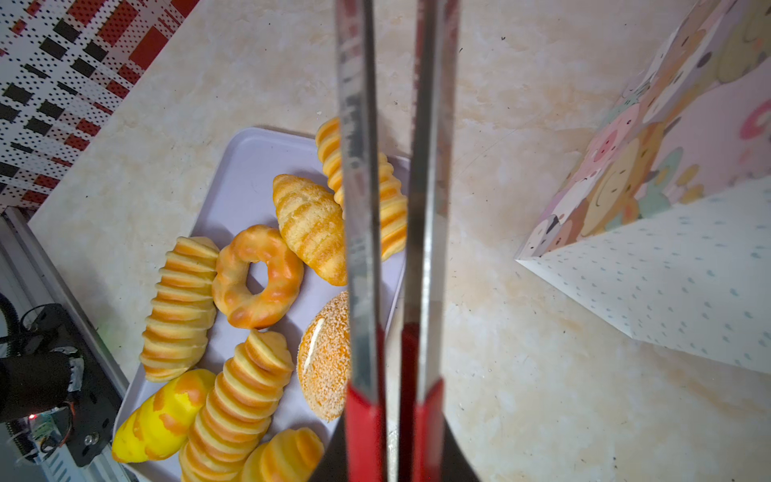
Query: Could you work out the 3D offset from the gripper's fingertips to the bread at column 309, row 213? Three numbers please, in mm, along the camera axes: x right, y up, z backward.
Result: [-77, 70, -167]
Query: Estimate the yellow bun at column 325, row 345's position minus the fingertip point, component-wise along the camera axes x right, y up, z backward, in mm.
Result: [-54, -36, -132]
